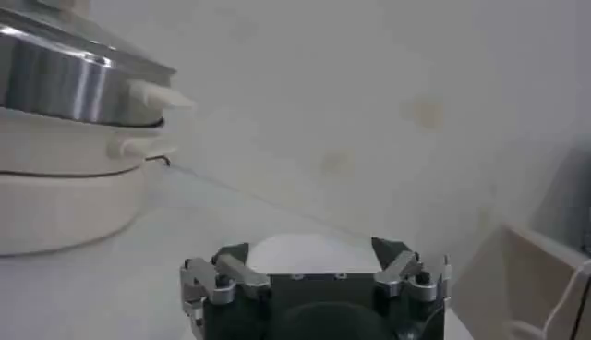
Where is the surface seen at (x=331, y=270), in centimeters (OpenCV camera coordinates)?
(5.6, 15.5, 48.7)

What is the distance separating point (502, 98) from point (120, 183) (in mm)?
722

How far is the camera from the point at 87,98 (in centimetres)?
27.7

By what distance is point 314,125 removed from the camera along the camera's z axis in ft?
2.210

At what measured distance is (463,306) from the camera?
726 millimetres

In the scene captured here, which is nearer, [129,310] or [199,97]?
[129,310]

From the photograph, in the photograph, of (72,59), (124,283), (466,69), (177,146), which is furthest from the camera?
(177,146)

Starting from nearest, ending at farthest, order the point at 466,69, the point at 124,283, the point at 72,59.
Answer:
the point at 72,59 → the point at 124,283 → the point at 466,69

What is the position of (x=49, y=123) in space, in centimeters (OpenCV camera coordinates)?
(-22.1, -4.5, 26.4)

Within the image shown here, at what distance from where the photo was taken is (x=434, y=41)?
2.039 ft

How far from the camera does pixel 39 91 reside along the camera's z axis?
253 millimetres

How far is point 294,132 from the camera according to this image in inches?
26.79

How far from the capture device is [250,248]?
0.470 meters

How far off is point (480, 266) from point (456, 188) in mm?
201

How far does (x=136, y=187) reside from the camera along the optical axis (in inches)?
15.31

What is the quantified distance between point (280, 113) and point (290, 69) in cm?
9.6

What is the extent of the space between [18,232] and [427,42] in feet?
2.344

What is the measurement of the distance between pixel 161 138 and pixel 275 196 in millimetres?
372

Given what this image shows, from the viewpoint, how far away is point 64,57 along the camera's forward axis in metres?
0.255

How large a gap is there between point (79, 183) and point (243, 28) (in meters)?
0.486

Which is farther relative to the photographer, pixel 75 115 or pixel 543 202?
pixel 543 202

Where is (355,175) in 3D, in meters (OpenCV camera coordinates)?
(0.133, 0.002, 0.687)
